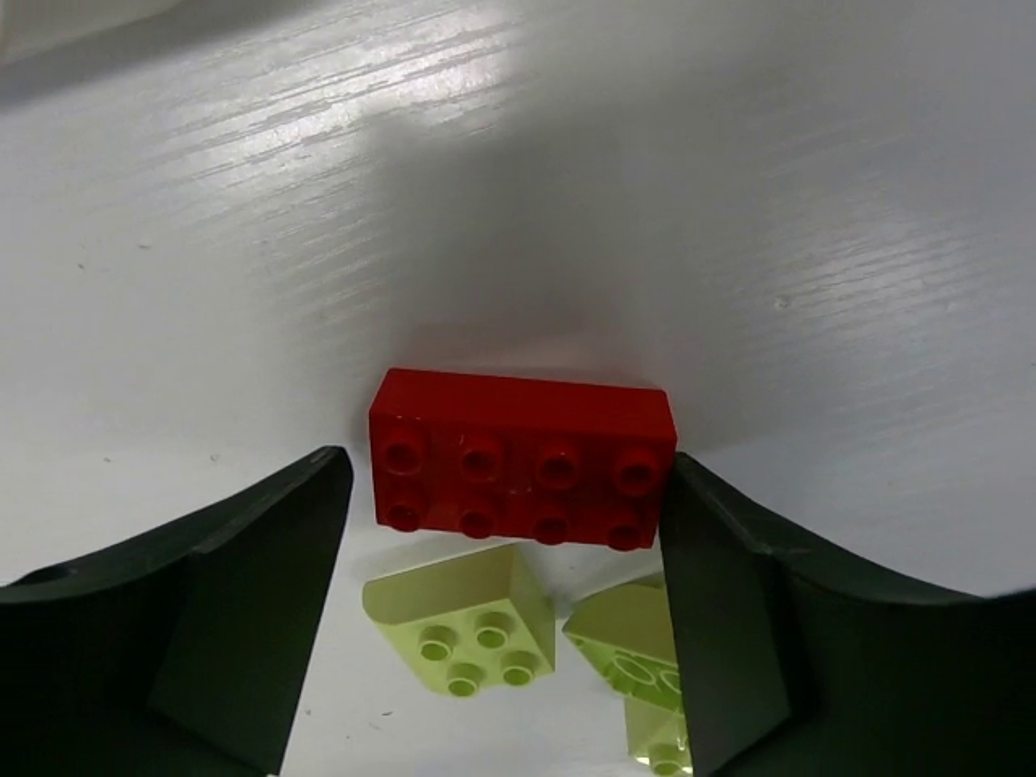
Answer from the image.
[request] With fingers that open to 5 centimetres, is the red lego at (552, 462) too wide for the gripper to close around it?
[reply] Nope.
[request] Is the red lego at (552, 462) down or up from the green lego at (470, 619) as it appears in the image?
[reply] Up.
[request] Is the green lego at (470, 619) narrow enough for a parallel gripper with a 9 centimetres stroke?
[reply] Yep.
